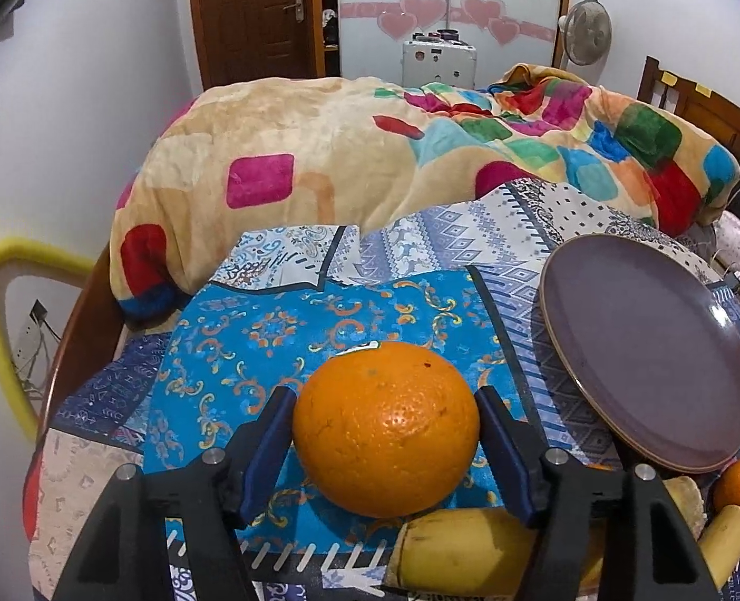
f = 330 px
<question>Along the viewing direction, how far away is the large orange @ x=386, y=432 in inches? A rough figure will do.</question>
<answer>3 inches</answer>
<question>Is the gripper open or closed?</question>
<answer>partly open, around a fruit</answer>
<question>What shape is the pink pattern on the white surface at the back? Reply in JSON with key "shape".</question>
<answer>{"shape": "heart"}</answer>
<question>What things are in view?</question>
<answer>orange, bananas, plate, bed, blanket, fan, door</answer>
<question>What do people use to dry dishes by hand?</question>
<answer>a tea towel</answer>
